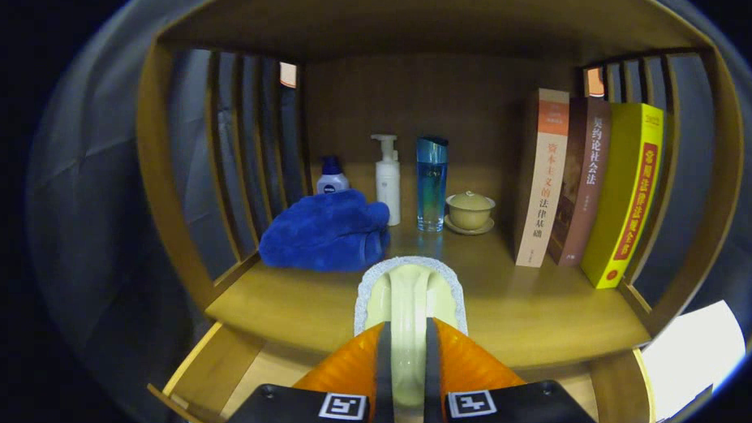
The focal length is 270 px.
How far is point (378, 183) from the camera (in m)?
0.481
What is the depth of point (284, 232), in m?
0.352
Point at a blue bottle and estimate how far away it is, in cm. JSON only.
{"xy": [431, 145], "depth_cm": 40.7}
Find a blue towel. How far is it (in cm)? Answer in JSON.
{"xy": [327, 235], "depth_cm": 34.9}
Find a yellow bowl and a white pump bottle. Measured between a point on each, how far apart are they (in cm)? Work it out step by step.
Yellow bowl: at (471, 206), depth ≈ 43.1 cm
White pump bottle: at (388, 168), depth ≈ 46.4 cm
Gap in the image plane ≈ 16.1 cm
Depth gap = 46.4 - 43.1 = 3.3 cm
Distance = √(gap in the image plane² + depth gap²) = √(16.1² + 3.3²) = 16.4 cm
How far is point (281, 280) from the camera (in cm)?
33.4
